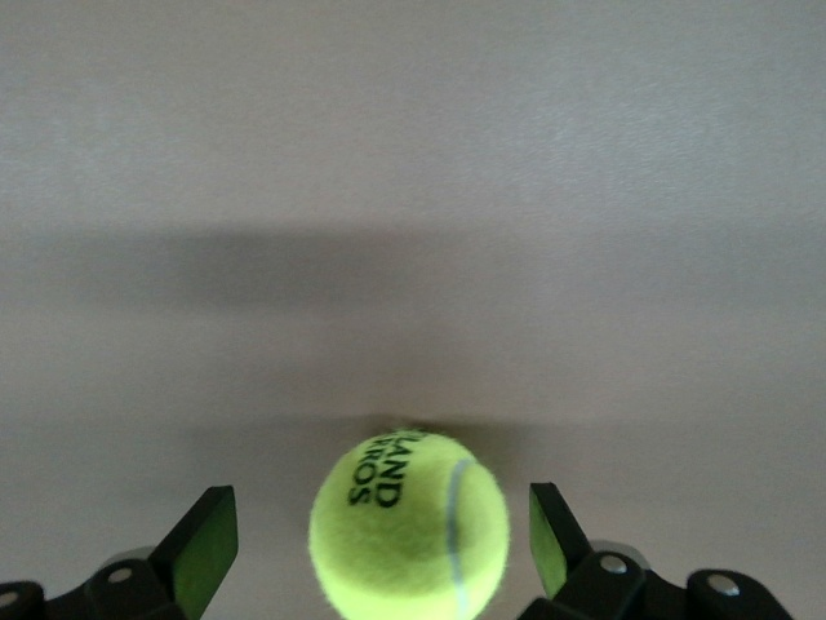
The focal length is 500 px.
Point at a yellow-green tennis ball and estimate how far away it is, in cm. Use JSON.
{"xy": [411, 530], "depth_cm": 14.5}
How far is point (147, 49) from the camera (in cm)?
17.5
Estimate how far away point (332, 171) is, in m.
0.182
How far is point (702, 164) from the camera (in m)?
0.177
